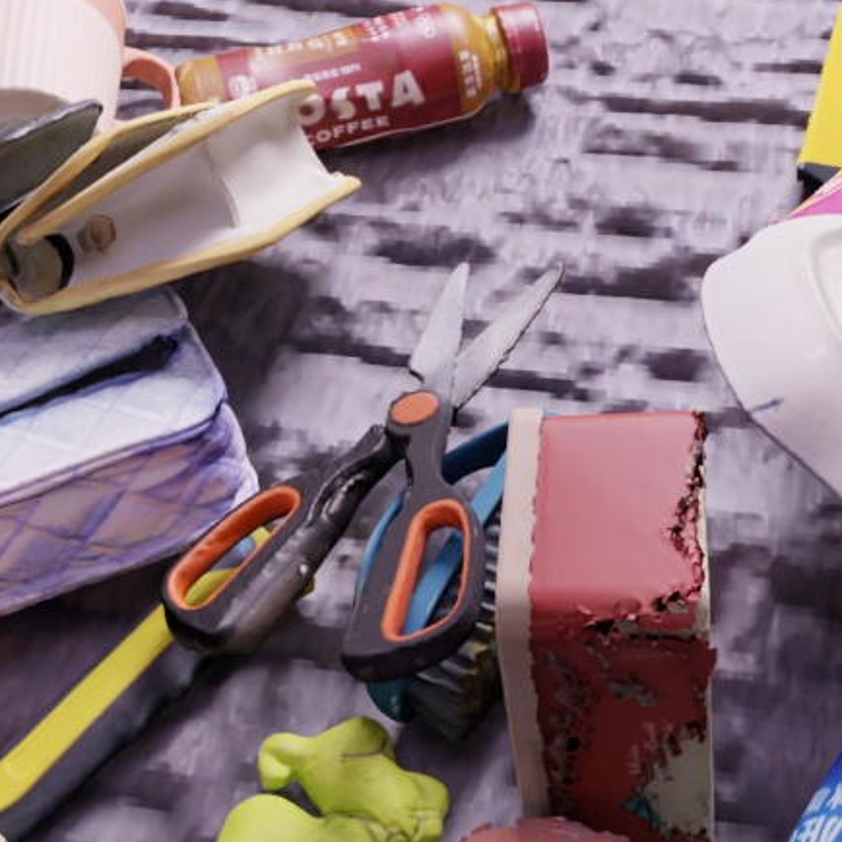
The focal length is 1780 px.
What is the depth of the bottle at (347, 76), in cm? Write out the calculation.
Opposite edges: (181, 102), (541, 19)
Physical size ≈ 17.7 cm
Size in the image = √((541 − 181)² + (102 − 19)²) = 369 px
Depth = focal length × physical size / size in the image = 1780 × 17.7 / 369 = 85.4 cm
